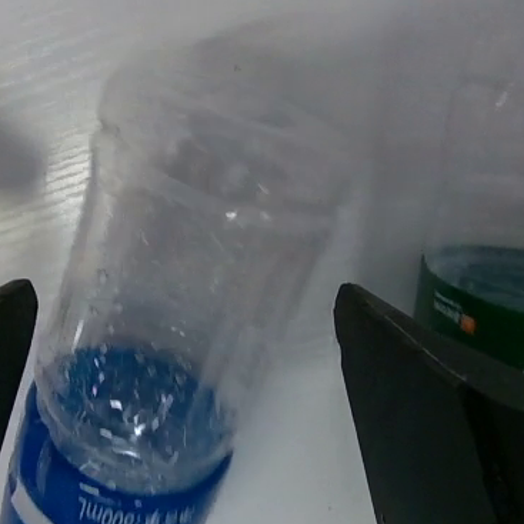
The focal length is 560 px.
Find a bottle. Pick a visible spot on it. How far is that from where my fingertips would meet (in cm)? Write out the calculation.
Where the fingertips would meet: at (182, 296), depth ≈ 14.9 cm
Bottle: at (217, 182), depth ≈ 18.2 cm
Ahead = object depth - fingertip depth = 18.2 - 14.9 = 3.3 cm
Right of the fingertips ≈ 1.0 cm
Down from the fingertips ≈ -3.3 cm
Distance = sqrt(ahead^2 + right^2 + down^2) = sqrt(3.3^2 + 1.0^2 + (-3.3)^2) = 4.8 cm
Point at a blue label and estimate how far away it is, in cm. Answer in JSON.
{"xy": [66, 521], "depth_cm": 14.2}
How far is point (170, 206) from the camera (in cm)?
18.5
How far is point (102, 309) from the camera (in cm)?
19.6
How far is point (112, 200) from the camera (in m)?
0.186
